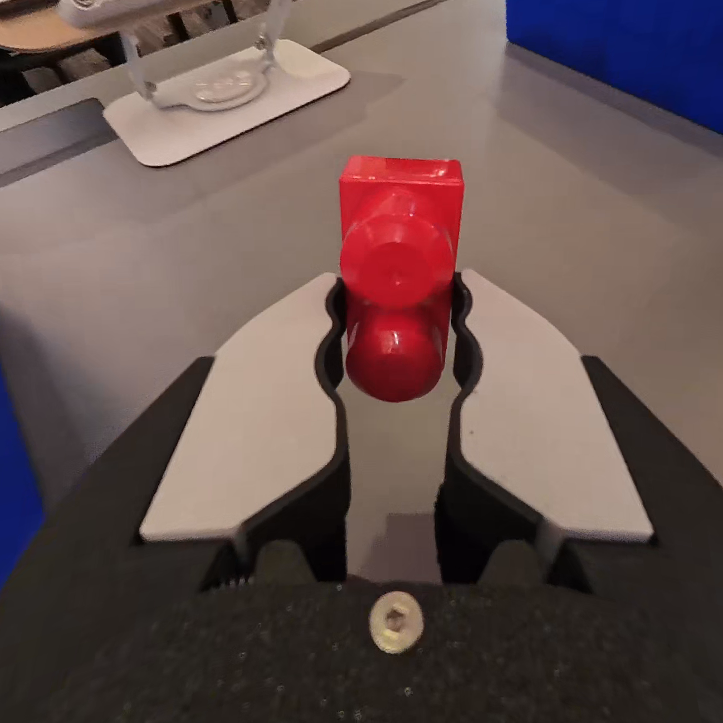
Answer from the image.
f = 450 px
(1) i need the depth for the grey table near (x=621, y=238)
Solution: 27 centimeters
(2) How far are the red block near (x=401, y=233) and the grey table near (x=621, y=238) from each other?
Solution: 24 centimeters
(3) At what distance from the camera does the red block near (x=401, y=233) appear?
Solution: 10 centimeters
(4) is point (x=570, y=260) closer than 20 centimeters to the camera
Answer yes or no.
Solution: no
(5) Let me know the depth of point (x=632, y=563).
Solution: 6 centimeters
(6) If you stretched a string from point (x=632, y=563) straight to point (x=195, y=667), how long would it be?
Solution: 5 centimeters
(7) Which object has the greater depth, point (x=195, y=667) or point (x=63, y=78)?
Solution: point (x=63, y=78)
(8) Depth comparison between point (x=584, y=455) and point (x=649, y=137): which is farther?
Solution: point (x=649, y=137)
